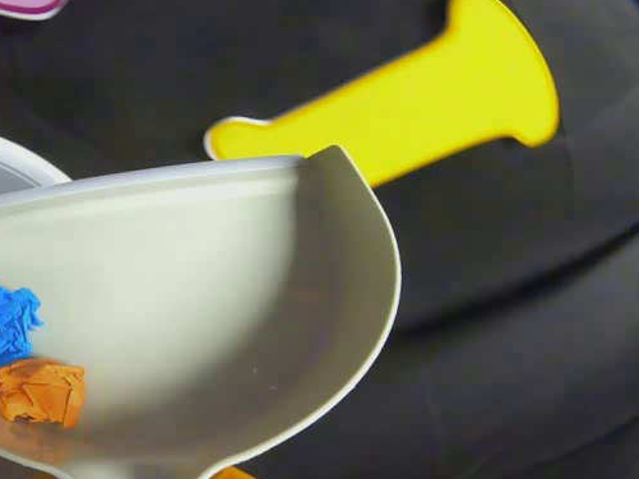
**I want to know how far the white dustpan seen at x=199, y=310 is from point x=142, y=261. Give it in metres. Tell me briefly.**
approx 0.034 metres

**I want to know how far point x=209, y=292 is from point x=228, y=84. Give it in metres. Tell me briefly.**
approx 0.216 metres

**I want to know how far point x=248, y=50 is from point x=65, y=119. Give it in metres. Tell me briefly.**
approx 0.175 metres

